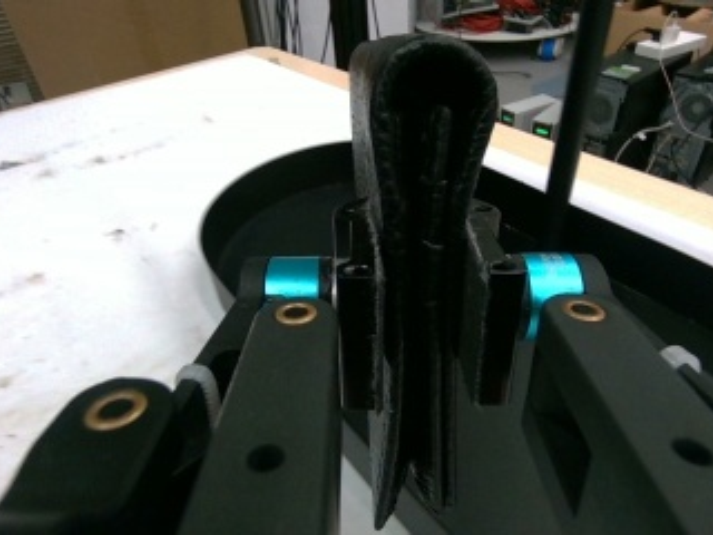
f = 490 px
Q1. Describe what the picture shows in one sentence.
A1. A black robotic gripper with teal parts holds a folded black leather-like item over a round-edged black tray on a white surface, with computer equipment in the background.

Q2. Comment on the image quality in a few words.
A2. Slightly soft and grainy, indoor lighting

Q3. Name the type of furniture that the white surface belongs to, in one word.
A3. Table

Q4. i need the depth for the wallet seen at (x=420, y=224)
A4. 9.0 cm

